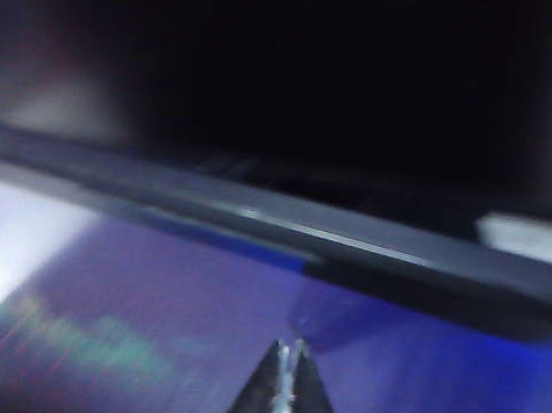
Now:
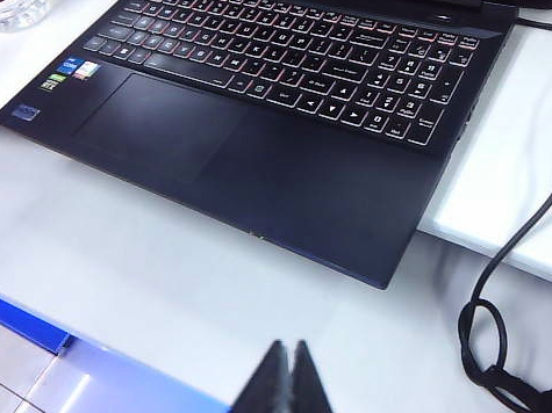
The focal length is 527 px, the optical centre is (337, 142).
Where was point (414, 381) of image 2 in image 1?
out of view
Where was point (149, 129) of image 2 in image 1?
out of view
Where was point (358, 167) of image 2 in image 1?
out of view
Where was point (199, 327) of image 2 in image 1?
out of view
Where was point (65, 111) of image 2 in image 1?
out of view
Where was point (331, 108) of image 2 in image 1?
out of view
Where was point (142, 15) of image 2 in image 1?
out of view
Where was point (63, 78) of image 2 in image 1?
out of view
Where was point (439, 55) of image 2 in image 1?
out of view
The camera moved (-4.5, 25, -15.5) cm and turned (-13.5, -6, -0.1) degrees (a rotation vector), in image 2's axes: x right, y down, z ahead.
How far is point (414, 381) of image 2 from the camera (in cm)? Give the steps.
Same point in image 1: out of view, so can't triangulate
Depth by eye ≈ 31.9 cm
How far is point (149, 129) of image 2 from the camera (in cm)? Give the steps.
Same point in image 1: out of view, so can't triangulate
Depth by eye ≈ 39.4 cm
